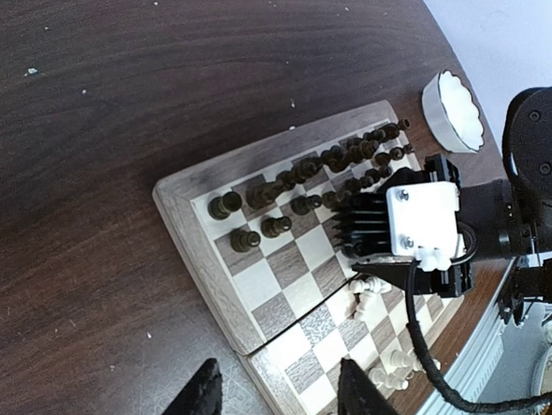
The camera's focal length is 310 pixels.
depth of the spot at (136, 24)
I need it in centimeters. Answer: I'd estimate 24.4 centimeters.
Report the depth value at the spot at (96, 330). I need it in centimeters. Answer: 19.3 centimeters, roughly.
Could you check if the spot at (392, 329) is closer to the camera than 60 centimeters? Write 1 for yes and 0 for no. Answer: 1
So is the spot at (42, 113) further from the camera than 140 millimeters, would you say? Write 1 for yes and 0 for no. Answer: 1
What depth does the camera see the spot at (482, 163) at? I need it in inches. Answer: Somewhere near 20.3 inches.
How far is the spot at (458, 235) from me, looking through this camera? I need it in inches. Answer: Estimated at 7.3 inches.
